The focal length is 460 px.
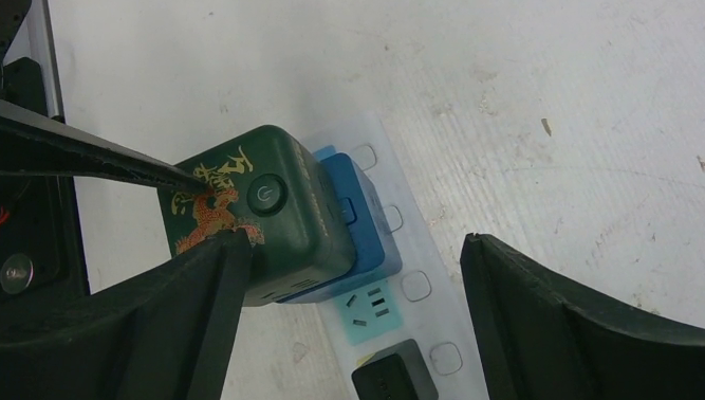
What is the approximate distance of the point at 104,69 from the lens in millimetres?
389

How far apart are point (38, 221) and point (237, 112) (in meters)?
0.18

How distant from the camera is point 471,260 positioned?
0.471 ft

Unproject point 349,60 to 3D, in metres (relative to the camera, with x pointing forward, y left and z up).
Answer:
(0.334, 0.002, 0.102)

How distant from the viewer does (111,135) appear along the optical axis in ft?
1.22

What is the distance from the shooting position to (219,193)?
6.68 inches

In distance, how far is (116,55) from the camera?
1.275 ft

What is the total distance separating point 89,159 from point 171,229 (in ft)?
0.16

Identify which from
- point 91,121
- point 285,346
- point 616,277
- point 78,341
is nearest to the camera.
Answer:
point 78,341

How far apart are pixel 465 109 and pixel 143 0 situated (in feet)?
0.97

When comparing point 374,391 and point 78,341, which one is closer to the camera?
point 78,341

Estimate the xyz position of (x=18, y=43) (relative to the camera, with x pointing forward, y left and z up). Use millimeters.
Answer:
(414, 303, 141)

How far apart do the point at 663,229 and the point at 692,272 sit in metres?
0.03

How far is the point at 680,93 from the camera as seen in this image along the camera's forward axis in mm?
276

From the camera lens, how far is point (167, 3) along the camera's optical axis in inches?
15.23

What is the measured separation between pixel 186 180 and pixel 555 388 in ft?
0.41

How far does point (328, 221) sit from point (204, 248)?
0.06 meters

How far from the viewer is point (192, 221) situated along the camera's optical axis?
17.0cm

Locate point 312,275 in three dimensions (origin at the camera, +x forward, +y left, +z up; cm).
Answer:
(17.8, 1.5, -2.9)

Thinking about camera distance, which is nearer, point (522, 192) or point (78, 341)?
point (78, 341)

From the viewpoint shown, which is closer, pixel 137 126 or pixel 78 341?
pixel 78 341

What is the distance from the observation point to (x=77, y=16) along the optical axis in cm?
40.9

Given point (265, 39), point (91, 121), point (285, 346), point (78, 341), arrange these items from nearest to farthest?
point (78, 341) → point (285, 346) → point (265, 39) → point (91, 121)
